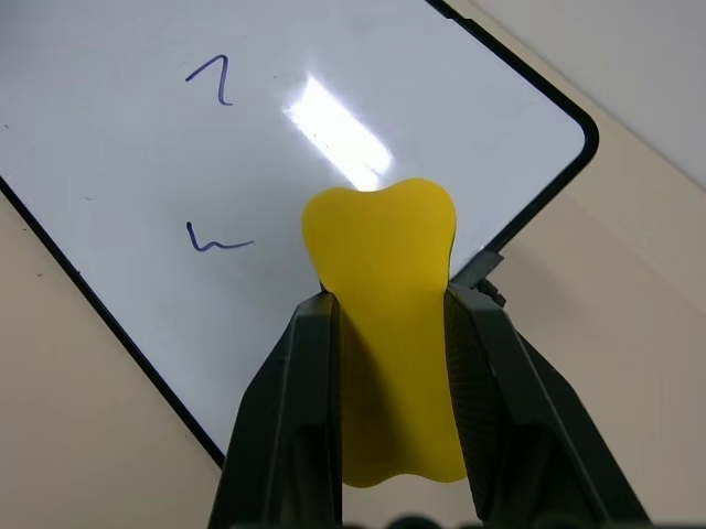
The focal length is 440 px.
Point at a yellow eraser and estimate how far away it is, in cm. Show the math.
Position in the image: (386, 288)
Endpoints: (377, 191), (395, 475)
Span in pixels = √((395 − 377)² + (475 − 191)²) = 285 px
Real span ≈ 6.6 cm
Depth = focal length × real span / span in pixels = 440 × 6.6 / 285 = 10.2 cm
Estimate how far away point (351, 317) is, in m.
0.10
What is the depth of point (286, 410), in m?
0.06
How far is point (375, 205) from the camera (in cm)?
10.6
